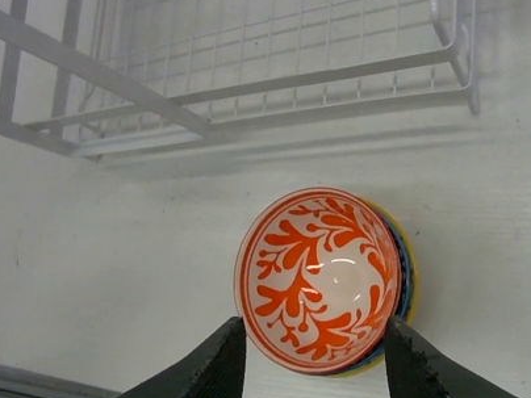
> In the direction the gripper is pointing, how far off is the red-orange patterned bowl at [317, 269]? (Unit: mm) No need to be exact.
142
